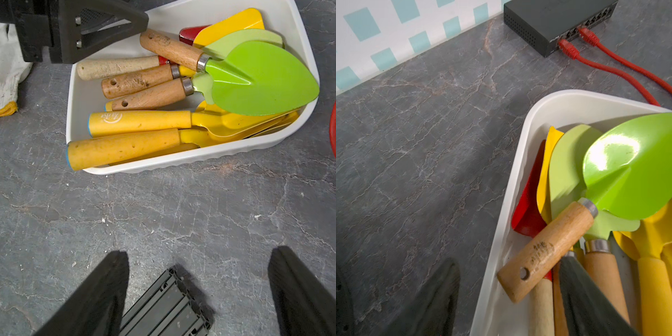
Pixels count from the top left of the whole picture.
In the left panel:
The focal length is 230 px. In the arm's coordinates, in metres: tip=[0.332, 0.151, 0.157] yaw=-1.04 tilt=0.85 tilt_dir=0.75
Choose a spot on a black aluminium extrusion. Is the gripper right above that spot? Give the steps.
Black aluminium extrusion: at (169, 312)
Where the gripper would land: (236, 246)
Gap right in the image ≈ -0.061 m
Gap up in the image ≈ -0.052 m
Image right, in the arm's axes = (cos(yaw), sin(yaw)) = (cos(-1.04), sin(-1.04)) = (0.506, -0.862)
Image up, in the arm's axes = (-sin(yaw), cos(yaw)) = (0.862, 0.506)
Move = gap right * image right + gap up * image up = -0.061 * (0.506, -0.862) + (-0.052) * (0.862, 0.506) = (-0.076, 0.026) m
New position = tip + move = (0.332, 0.151) + (-0.076, 0.026) = (0.256, 0.177) m
Length of the move = sqrt((-0.076)^2 + 0.026^2) = 0.080 m
Lined up (within 0.02 m)? 0.080 >= 0.02, so no
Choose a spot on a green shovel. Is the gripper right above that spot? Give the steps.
Green shovel: at (260, 81)
Where the gripper would land: (236, 246)
Gap right in the image ≈ 0.035 m
Gap up in the image ≈ 0.134 m
Image right, in the arm's axes = (cos(yaw), sin(yaw)) = (cos(-1.04), sin(-1.04)) = (0.506, -0.862)
Image up, in the arm's axes = (-sin(yaw), cos(yaw)) = (0.862, 0.506)
Move = gap right * image right + gap up * image up = 0.035 * (0.506, -0.862) + 0.134 * (0.862, 0.506) = (0.133, 0.038) m
New position = tip + move = (0.332, 0.151) + (0.133, 0.038) = (0.465, 0.189) m
Length of the move = sqrt(0.133^2 + 0.038^2) = 0.138 m
Lined up (within 0.02 m)? 0.138 >= 0.02, so no
